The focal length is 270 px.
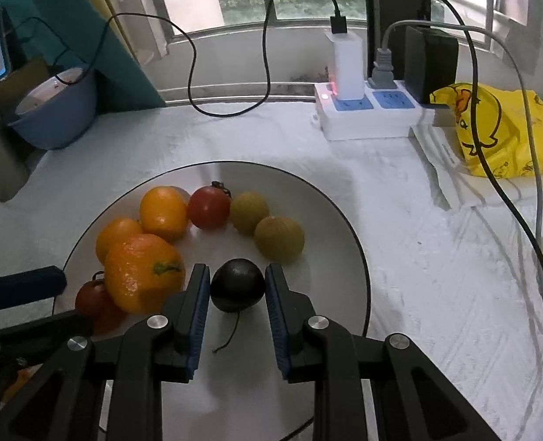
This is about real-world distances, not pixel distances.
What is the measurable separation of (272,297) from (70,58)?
1.643ft

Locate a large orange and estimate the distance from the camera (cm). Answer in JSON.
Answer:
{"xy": [142, 273], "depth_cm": 11.5}

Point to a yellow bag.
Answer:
(504, 133)

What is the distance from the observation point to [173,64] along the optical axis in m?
1.628

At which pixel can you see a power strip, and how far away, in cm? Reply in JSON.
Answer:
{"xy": [363, 115], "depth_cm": 20.6}

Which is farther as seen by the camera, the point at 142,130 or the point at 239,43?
the point at 239,43

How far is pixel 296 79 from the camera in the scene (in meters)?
1.563

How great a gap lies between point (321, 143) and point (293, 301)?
0.166 meters

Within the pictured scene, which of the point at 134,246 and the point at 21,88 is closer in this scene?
the point at 134,246

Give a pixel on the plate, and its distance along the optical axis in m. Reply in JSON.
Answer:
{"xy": [341, 264], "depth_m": 0.129}

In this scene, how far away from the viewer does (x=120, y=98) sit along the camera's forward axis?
0.298m

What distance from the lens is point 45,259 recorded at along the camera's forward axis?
173 mm

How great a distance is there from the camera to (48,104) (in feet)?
0.700

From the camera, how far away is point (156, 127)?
27.9 centimetres

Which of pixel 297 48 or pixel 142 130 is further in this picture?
pixel 297 48

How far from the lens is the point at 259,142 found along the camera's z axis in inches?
9.28

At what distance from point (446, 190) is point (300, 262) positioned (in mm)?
113

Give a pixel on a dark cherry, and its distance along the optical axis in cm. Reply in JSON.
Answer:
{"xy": [238, 284], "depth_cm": 11.4}

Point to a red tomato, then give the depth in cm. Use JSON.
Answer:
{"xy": [96, 304], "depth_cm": 11.6}

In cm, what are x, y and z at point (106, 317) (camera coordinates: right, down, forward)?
(-8.5, 5.4, 11.8)

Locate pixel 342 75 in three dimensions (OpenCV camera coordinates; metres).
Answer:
(0.063, -0.120, 0.199)

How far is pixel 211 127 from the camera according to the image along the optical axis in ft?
0.859

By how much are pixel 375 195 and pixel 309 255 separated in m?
0.072
